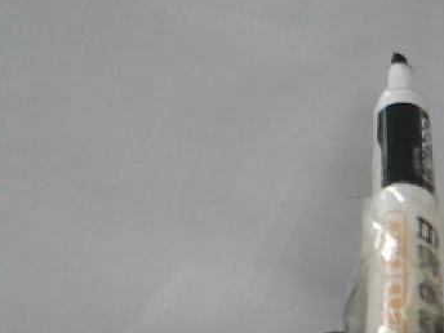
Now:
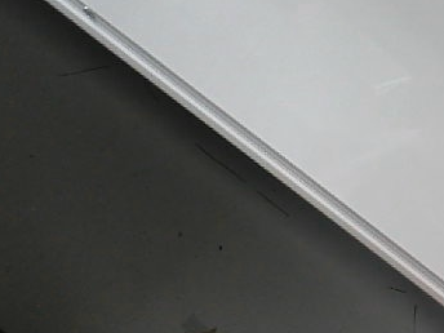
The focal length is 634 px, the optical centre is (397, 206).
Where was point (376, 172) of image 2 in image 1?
out of view
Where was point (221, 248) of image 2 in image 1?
out of view
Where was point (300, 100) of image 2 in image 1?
out of view
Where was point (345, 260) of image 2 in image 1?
out of view
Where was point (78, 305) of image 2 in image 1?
out of view
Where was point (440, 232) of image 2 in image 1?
out of view
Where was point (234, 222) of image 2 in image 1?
out of view
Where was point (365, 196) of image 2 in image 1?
out of view
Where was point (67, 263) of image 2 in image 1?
out of view
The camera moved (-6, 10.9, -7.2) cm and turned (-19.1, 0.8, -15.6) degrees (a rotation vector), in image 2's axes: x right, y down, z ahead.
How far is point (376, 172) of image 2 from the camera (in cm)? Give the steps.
Match in image 1: out of view, so can't triangulate
Depth ≈ 42.1 cm
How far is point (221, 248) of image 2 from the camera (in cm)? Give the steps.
Match in image 1: out of view, so can't triangulate
Depth ≈ 108.5 cm
